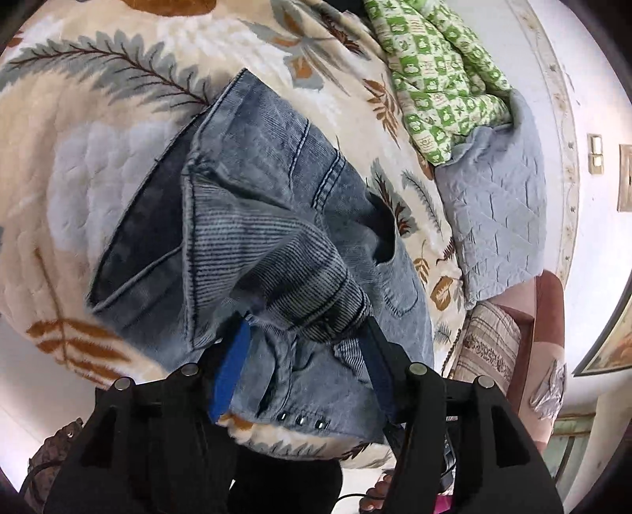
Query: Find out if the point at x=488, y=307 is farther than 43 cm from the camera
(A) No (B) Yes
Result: (B)
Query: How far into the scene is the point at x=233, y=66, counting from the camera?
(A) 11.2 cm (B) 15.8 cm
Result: (B)
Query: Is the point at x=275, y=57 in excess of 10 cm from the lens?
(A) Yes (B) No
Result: (A)
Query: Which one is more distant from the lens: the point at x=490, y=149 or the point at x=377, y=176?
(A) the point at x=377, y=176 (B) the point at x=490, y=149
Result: (B)
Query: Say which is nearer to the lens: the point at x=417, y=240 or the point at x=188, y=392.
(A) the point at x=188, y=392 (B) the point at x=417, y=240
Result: (A)
